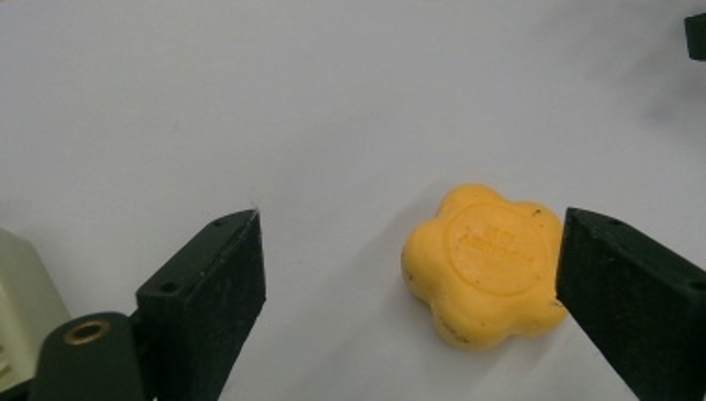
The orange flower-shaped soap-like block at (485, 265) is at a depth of 145 mm.
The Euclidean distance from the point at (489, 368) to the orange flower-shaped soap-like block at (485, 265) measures 45 mm.
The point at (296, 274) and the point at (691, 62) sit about 276 mm from each other.
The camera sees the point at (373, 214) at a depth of 197 mm.
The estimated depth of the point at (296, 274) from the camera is 181 mm.
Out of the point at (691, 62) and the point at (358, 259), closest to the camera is the point at (358, 259).
